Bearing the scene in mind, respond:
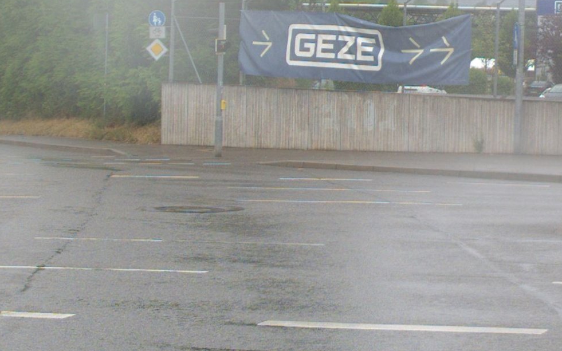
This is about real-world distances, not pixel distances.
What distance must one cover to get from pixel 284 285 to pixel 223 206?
969 centimetres

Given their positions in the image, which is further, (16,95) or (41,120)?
(16,95)

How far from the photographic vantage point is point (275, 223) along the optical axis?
21.9 metres

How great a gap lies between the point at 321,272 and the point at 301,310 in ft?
8.84

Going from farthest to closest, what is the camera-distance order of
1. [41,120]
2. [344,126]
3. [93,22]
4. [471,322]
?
1. [41,120]
2. [93,22]
3. [344,126]
4. [471,322]

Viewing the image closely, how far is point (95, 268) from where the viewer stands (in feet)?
53.5

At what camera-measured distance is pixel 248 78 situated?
164 ft

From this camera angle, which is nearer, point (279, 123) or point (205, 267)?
point (205, 267)

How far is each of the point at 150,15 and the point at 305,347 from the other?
43.3 meters

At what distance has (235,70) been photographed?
4944 centimetres

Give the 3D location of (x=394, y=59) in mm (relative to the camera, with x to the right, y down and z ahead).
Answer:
(2479, -2521, 42765)

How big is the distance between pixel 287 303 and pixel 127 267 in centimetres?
290

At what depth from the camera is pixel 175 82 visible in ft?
163

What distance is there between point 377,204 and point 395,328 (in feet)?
44.4

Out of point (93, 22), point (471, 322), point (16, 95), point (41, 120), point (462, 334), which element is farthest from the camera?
point (16, 95)

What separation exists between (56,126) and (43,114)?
488 cm

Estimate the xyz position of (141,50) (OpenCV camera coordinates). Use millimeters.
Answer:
(-3818, -3403, 53934)

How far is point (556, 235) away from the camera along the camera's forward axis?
2029cm

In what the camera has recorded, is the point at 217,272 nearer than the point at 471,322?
No

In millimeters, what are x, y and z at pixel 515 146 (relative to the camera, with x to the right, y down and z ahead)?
(4838, -593, 40423)

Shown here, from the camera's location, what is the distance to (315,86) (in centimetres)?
4449

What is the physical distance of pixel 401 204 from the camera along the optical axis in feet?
84.1

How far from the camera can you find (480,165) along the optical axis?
1393 inches
